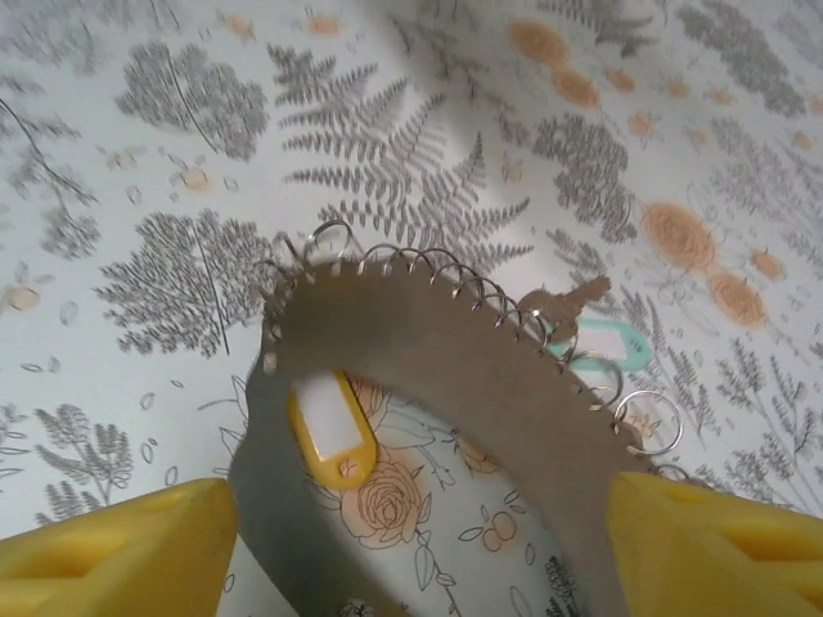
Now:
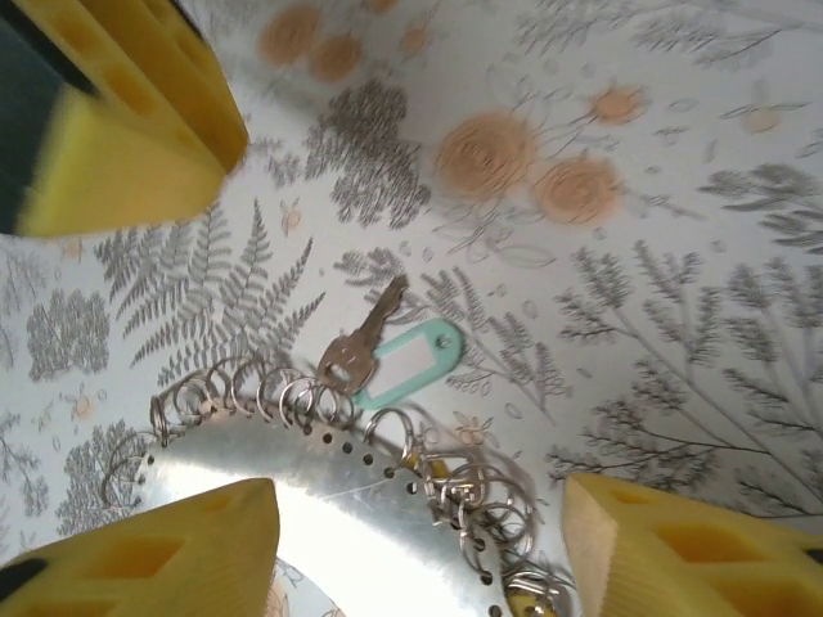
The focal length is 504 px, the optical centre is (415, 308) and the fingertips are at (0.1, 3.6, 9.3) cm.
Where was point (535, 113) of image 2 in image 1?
[717, 233]
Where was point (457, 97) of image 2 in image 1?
[665, 184]
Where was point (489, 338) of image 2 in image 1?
[666, 362]
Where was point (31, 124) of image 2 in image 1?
out of view
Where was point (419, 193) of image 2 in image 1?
[628, 227]
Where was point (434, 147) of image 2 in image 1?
[644, 204]
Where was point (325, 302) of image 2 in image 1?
[532, 255]
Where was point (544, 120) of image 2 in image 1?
[722, 241]
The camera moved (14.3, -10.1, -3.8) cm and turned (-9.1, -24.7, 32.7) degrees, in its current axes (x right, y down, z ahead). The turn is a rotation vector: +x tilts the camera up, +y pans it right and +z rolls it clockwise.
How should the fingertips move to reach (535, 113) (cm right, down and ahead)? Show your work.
In image 1: (717, 233)
Lens distortion: small
Corrected for the turn = (717, 233) rotated by (9.1, 24.7, -32.7) degrees = (988, -232)
Disparity in x = 988 - 535 = 453 px
Pixels from centre = 988 - 415 = 573 px
Depth = (focal length * move right - pixels from centre * move ahead) / disparity = (504 * 14.3 - 573 * (-3.8)) / 453 = (7207.2 - (-2177.4)) / 453 = 9384.6 / 453 = 20.7 cm
Right of the camera = (x - centre x) * depth / focal length = (535 - 415) * 20.7 / 504 = 4.9 cm
Down from the camera = (y - centre y) * depth / focal length = (113 - 308) * 20.7 / 504 = -8.0 cm
From the fingertips = (right, down, depth) - fingertips = (4.9, -8.0, 20.7) - (0.1, 3.6, 9.3) = (4.8, -11.6, 11.4) cm
Would the fingertips close on that exact spot? no
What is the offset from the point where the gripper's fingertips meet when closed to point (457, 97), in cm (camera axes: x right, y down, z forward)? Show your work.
In image 1: (665, 184)
Lens distortion: small
Corrected for the turn = (665, 184) rotated by (9.1, 24.7, -32.7) degrees = (854, -221)
Disparity in x = 854 - 457 = 397 px
Pixels from centre = 854 - 415 = 439 px
Depth = (focal length * move right - pixels from centre * move ahead) / disparity = (504 * 14.3 - 439 * (-3.8)) / 397 = (7207.2 - (-1668.2)) / 397 = 8875.4 / 397 = 22.4 cm
Right of the camera = (x - centre x) * depth / focal length = (457 - 415) * 22.4 / 504 = 1.9 cm
Down from the camera = (y - centre y) * depth / focal length = (97 - 308) * 22.4 / 504 = -9.4 cm
From the fingertips = (right, down, depth) - fingertips = (1.9, -9.4, 22.4) - (0.1, 3.6, 9.3) = (1.8, -13.0, 13.1) cm
Would the fingertips close on that exact spot? no
